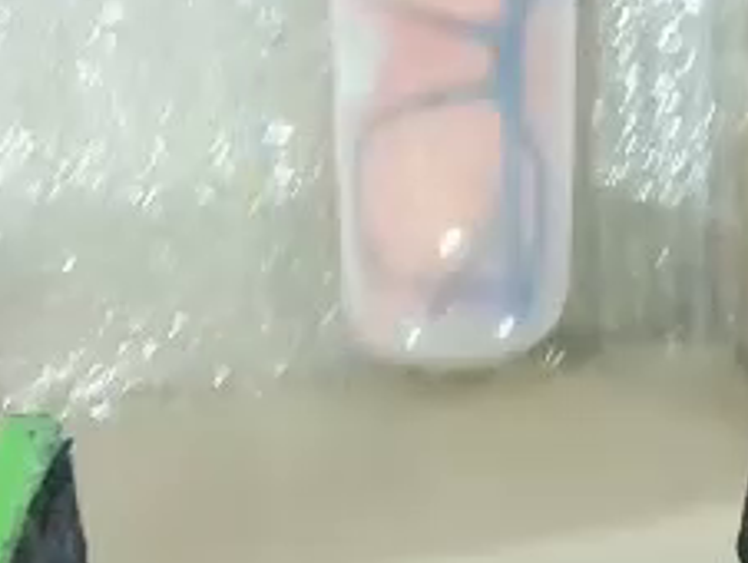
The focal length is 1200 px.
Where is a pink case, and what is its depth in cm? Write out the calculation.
Location: (458, 104)
Endpoints: (332, 54), (577, 54)
Size in pixels = 577 - 332 = 245 px
Physical size ≈ 5.9 cm
Depth = focal length × physical size / size in pixels = 1200 × 5.9 / 245 = 28.9 cm
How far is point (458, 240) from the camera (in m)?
0.303
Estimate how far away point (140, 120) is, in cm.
29.3
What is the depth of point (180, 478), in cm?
28.0
